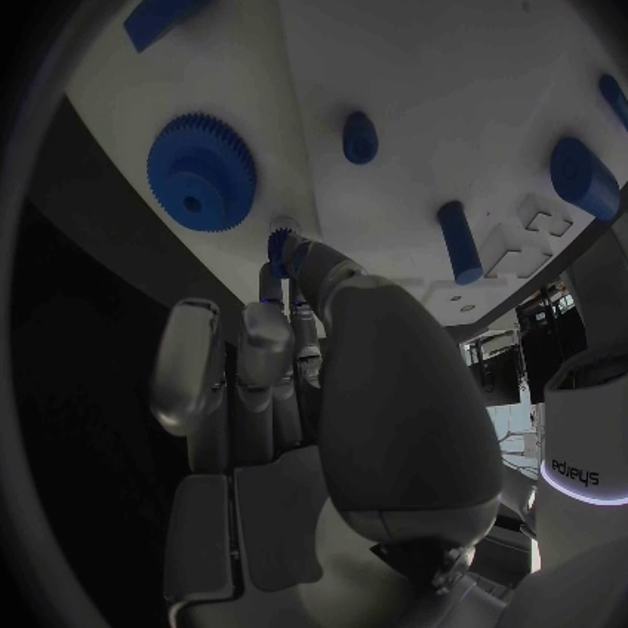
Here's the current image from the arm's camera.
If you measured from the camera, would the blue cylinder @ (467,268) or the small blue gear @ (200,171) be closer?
The small blue gear.

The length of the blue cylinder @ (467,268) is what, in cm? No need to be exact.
Around 4 cm.

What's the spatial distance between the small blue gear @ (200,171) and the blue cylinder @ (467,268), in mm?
Around 135 mm.

